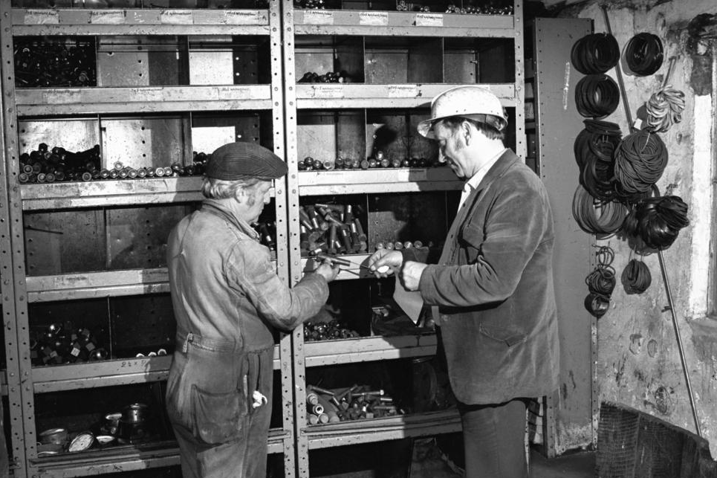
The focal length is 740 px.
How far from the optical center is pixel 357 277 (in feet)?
11.4

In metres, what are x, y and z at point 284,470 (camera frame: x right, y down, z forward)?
(-0.35, 1.10, 3.49)

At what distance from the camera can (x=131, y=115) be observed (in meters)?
3.94

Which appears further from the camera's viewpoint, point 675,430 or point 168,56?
point 168,56

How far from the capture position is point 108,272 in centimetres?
334

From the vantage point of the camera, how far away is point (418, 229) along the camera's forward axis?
4.33 meters

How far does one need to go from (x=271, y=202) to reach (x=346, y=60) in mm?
956

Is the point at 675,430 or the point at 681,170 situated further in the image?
the point at 681,170

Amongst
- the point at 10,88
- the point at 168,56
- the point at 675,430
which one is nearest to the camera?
the point at 675,430

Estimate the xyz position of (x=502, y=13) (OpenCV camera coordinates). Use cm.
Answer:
(74, -116, 381)

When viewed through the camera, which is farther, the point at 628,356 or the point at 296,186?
the point at 628,356

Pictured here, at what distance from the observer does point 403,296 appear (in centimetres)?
299

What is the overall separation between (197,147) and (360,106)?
105 centimetres

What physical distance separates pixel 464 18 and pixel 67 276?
2.20 metres

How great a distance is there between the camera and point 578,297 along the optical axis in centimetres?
482

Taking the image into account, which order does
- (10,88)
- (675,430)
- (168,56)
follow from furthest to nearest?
(168,56) → (10,88) → (675,430)

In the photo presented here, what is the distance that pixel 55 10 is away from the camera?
318cm

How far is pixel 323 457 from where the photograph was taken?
4.19 meters

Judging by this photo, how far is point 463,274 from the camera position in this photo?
2.50 m

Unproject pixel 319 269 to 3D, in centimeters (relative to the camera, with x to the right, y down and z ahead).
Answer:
(-16, 12, 300)

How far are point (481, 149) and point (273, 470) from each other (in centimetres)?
211

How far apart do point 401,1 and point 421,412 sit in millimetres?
2219

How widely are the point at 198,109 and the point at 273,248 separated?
813 mm
